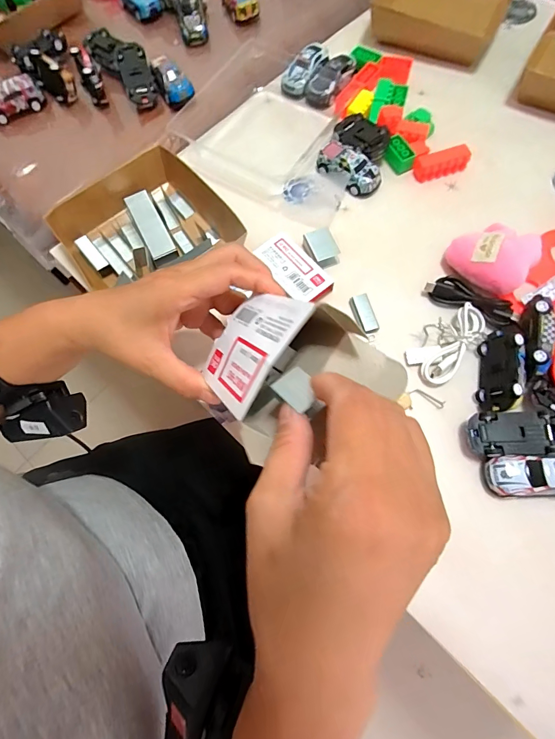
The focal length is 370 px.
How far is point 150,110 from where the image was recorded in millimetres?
405

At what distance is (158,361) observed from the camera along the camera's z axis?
23.1 centimetres

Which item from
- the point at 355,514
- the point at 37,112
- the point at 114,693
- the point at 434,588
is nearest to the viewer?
the point at 355,514

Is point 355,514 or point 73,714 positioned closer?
point 355,514

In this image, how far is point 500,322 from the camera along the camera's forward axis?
0.301 metres

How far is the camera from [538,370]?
265 millimetres

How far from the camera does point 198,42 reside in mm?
438

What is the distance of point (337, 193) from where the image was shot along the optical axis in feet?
1.148

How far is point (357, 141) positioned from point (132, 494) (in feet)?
1.346

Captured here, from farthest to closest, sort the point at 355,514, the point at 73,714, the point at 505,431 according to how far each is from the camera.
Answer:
the point at 505,431 → the point at 73,714 → the point at 355,514

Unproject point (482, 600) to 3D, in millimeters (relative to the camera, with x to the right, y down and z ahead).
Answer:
(133, 152, 232)

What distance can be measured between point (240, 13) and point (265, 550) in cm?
56.2

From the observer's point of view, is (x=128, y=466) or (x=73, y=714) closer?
(x=73, y=714)

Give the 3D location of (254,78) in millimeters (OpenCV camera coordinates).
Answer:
(-26, -312, 416)

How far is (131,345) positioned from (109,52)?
392 mm

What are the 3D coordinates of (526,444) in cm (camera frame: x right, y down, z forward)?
(17.1, 5.3, 25.3)

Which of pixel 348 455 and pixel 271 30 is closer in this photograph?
pixel 348 455

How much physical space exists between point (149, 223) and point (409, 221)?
24.3 cm

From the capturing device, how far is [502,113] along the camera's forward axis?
39.2 centimetres

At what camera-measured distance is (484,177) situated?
36.4 cm

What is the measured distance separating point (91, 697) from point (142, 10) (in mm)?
655

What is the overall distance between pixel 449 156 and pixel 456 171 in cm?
1.9

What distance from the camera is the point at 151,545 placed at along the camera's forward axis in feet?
1.057
